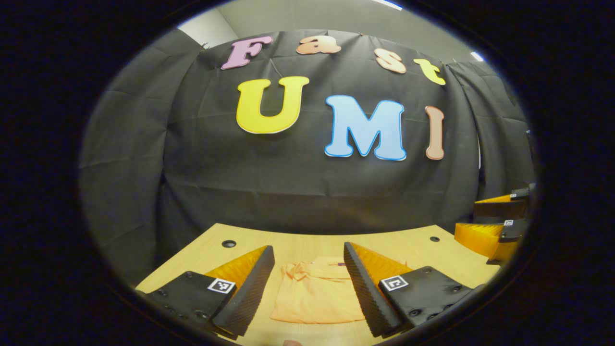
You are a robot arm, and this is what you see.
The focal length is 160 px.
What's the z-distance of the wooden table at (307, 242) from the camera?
57.0 centimeters.
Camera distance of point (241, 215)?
Around 70.6 centimeters.
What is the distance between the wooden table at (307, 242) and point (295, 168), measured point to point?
My estimate is 37.5 centimeters.
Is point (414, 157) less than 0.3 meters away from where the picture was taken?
No.
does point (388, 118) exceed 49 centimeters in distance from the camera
Yes.
